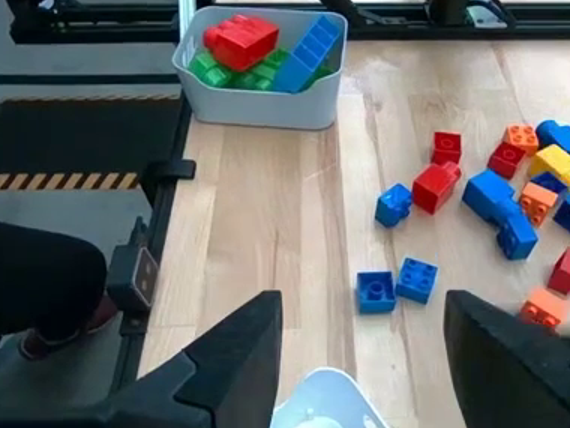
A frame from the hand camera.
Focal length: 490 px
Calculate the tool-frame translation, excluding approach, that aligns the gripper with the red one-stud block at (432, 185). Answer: Right by 10.7 centimeters, down by 8.3 centimeters
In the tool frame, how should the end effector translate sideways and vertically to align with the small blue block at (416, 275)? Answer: Right by 8.0 centimeters, down by 14.6 centimeters
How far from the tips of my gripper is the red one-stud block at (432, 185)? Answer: 41.2 centimeters
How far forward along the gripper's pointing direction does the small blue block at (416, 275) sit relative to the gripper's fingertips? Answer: 30.8 centimeters
